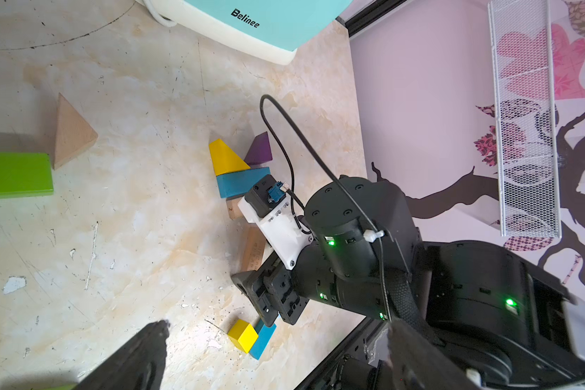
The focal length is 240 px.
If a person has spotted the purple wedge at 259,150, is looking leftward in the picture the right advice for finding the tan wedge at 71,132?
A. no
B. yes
B
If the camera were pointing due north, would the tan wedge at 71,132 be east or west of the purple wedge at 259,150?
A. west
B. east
A
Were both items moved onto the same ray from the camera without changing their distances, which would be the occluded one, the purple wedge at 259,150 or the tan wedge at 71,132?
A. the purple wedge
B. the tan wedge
A
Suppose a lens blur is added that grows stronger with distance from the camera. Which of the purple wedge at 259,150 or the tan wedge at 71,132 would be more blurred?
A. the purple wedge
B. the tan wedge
A
